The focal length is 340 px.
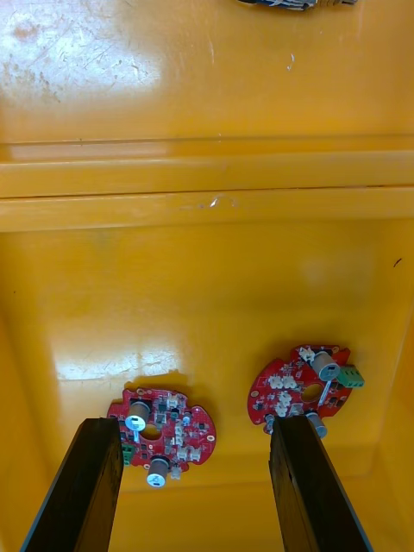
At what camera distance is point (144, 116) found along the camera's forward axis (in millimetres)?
196

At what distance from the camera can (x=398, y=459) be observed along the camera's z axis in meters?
0.281

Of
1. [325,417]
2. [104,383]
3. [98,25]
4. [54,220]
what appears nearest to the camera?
[54,220]

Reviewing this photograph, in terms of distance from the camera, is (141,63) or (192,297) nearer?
(141,63)

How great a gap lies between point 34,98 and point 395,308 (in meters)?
0.279

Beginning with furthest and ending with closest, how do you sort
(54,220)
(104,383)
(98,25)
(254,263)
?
(104,383)
(254,263)
(98,25)
(54,220)

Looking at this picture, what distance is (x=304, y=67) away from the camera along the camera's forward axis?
19.0 centimetres

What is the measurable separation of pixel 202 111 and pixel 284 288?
0.129 meters

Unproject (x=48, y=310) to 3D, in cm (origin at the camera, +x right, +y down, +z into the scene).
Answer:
(-10.7, 3.1, 24.1)

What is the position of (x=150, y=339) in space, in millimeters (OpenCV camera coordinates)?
(-36, 53, 253)

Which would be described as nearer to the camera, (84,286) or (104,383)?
(84,286)

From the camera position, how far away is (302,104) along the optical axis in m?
0.198

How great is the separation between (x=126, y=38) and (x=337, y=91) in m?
0.123

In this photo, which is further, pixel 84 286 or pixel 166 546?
pixel 166 546

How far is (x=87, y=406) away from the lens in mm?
275

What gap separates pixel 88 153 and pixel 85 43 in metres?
0.058

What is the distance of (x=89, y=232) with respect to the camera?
220mm

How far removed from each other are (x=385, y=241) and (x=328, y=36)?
132 millimetres

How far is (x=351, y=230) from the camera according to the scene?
22.7 cm

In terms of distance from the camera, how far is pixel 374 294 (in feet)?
0.810

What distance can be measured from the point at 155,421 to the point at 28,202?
0.199m

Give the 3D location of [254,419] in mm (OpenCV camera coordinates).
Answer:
(45, 121, 270)

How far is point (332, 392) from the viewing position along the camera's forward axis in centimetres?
27.4
